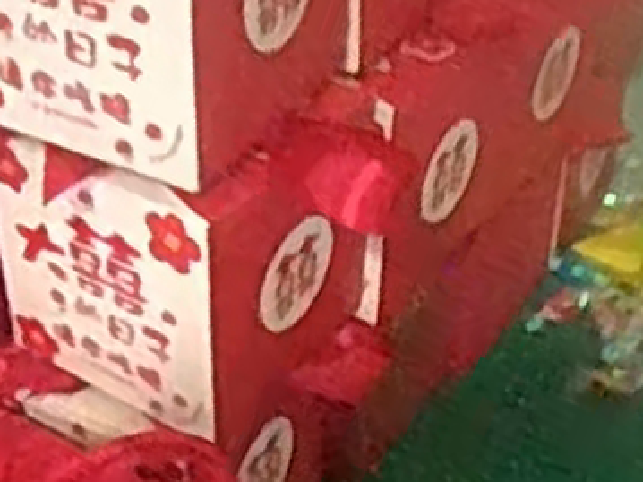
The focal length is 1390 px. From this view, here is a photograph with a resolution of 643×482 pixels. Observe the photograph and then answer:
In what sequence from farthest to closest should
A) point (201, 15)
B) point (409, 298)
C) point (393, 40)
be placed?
point (409, 298) > point (393, 40) > point (201, 15)

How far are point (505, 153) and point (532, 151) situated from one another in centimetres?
3.4

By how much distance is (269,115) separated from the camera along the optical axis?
0.375 metres

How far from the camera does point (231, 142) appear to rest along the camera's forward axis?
0.361 m

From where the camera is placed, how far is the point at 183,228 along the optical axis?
1.202 feet

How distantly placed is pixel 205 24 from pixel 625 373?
300 millimetres

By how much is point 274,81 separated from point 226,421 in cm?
10.5

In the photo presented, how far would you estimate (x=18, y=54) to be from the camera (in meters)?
0.362

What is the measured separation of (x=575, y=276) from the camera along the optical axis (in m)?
0.623

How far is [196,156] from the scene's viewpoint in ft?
1.154

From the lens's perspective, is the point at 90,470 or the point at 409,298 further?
the point at 409,298

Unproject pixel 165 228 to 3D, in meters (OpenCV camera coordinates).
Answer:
(-0.041, -0.003, 0.369)

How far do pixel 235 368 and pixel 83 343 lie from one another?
0.176 ft

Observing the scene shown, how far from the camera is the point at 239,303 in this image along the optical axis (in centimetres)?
38.9

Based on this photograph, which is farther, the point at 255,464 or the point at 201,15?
the point at 255,464

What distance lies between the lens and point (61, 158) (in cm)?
37.3

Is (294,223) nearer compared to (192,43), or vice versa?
(192,43)

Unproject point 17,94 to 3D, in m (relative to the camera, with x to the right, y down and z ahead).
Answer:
(-0.080, -0.038, 0.369)

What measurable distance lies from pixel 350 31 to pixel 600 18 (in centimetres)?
18.1

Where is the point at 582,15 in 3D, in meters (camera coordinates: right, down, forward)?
(0.100, -0.086, 0.531)

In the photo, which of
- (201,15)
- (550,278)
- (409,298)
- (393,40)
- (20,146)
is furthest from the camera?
(550,278)

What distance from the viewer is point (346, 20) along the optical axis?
0.403 metres

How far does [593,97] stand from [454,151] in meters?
0.141
